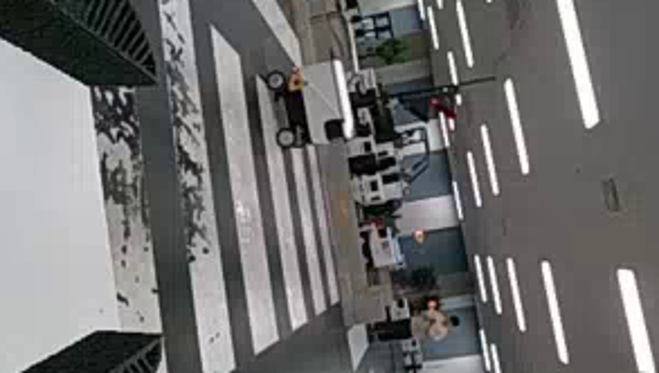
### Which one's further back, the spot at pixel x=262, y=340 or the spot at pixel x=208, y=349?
It would be the spot at pixel x=262, y=340.

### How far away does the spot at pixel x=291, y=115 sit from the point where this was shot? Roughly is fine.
Approximately 16 feet.

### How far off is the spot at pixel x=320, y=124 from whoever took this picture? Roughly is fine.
That's 15 feet.

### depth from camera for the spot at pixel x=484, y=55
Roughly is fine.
Its depth is about 25 feet.

